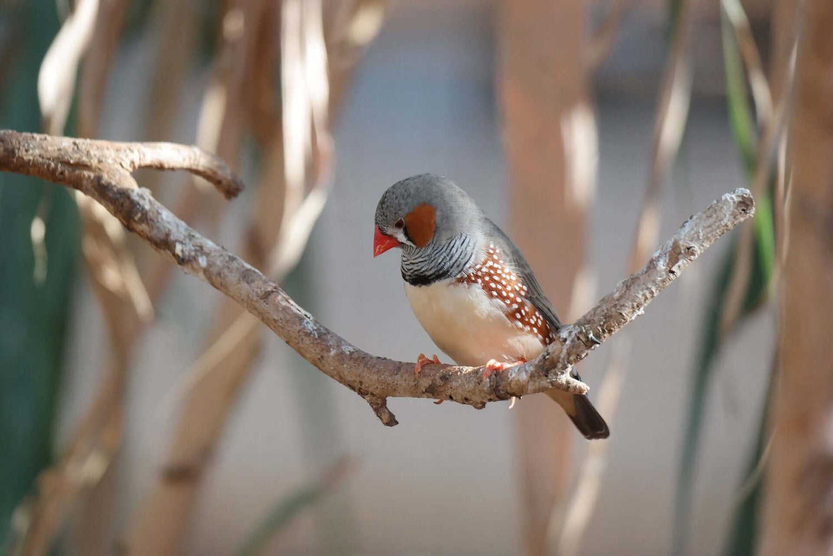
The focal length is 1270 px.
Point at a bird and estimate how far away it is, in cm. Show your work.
Pixel: (471, 286)
Edge pixels: (391, 186), (593, 438)
Size in the image = √((593 − 391)² + (438 − 186)²) = 323 px
Physical size ≈ 10.0 cm
Depth = focal length × physical size ÷ size in the image = 1270 × 10.0 ÷ 323 = 39.3 cm
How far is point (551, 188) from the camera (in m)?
0.47
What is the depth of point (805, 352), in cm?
41.1
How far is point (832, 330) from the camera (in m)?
0.41
